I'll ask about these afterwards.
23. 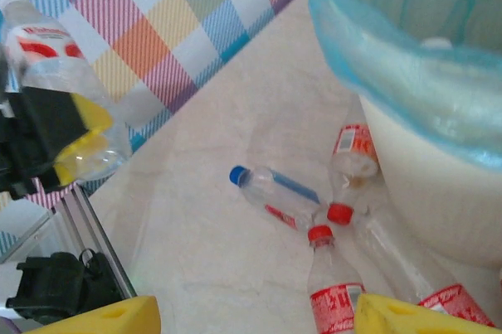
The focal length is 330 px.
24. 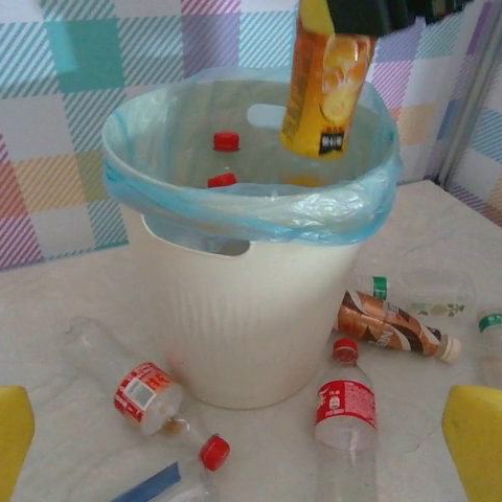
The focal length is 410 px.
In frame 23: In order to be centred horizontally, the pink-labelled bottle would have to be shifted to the left.
